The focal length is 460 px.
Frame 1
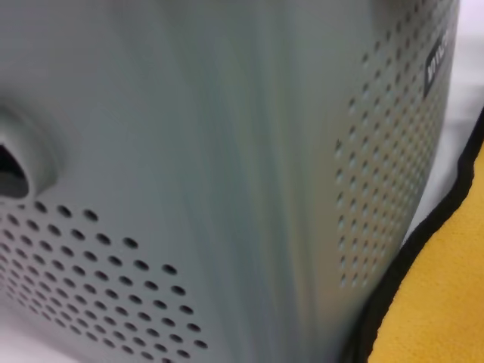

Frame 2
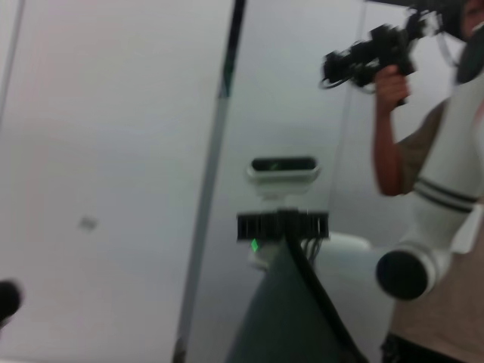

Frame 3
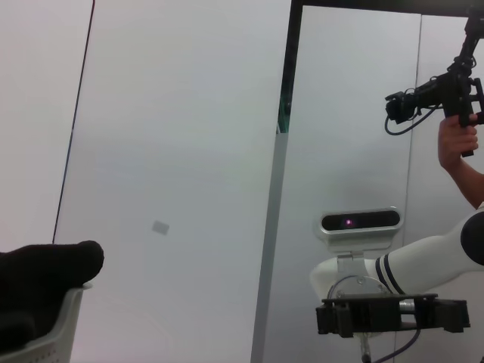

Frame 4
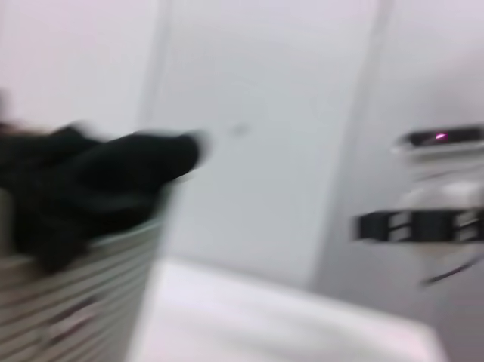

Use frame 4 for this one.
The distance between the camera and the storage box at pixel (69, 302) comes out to 30.1 cm.
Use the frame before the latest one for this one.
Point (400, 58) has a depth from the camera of 158.6 cm.
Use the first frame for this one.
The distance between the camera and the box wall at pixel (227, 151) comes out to 11.1 cm.
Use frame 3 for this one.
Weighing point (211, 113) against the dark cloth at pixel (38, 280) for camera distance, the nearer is the dark cloth at pixel (38, 280).
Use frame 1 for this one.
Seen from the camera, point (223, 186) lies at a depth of 11.7 cm.
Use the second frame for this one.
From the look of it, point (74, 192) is 86.2 cm from the camera.
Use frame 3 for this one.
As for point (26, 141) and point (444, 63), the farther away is point (444, 63).
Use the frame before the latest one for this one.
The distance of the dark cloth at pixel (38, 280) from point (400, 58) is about 150.0 cm.
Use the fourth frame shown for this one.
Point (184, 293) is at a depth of 70.8 cm.
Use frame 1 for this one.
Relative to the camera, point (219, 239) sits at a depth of 12.7 cm.
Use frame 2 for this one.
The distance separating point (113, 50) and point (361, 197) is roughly 104.0 cm.
